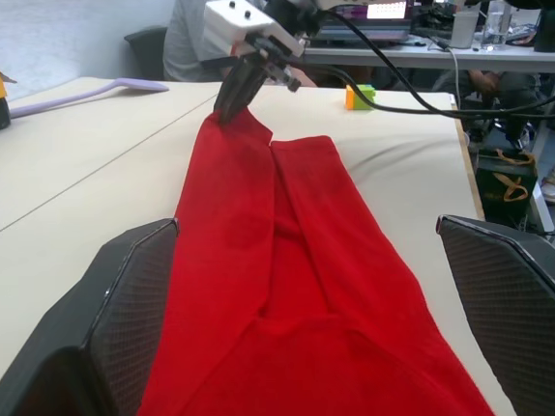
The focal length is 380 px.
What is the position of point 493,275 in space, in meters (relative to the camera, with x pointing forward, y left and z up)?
(0.079, -0.044, -0.014)

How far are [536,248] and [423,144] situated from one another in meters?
0.416

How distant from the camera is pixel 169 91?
766 millimetres

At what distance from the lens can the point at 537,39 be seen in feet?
3.221

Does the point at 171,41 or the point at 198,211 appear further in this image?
the point at 171,41

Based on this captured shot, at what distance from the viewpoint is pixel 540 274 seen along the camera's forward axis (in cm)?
6.7

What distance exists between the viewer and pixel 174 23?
1.000 metres

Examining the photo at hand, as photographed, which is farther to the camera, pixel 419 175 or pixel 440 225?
pixel 419 175

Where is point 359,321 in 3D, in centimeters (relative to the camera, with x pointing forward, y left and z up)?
(19.9, -4.2, -5.9)

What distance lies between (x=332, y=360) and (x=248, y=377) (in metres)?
0.043

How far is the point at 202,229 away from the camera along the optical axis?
27.5 centimetres

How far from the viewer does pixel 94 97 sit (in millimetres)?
756

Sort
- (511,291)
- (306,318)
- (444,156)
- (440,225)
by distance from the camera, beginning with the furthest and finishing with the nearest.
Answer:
(444,156) > (306,318) > (440,225) > (511,291)

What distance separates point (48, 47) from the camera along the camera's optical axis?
2.440 ft

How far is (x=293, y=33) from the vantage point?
360 millimetres

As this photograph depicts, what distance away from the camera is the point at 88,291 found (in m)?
0.063

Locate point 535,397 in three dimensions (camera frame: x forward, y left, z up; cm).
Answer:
(6.7, -4.5, -3.3)

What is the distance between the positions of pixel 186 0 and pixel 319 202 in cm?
93.7

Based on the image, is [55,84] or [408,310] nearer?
[408,310]

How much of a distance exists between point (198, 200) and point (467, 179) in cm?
26.7

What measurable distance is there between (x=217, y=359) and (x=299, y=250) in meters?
0.105

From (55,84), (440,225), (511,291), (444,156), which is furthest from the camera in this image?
(55,84)

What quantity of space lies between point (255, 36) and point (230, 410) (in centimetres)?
28.0
